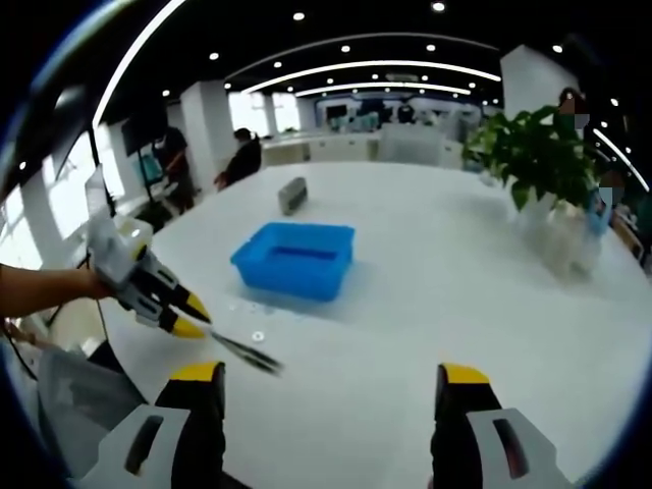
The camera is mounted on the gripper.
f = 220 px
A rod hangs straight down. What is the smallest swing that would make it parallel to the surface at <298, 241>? 11 deg
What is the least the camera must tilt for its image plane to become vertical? 33 deg
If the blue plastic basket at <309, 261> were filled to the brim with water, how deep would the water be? 5.1 cm
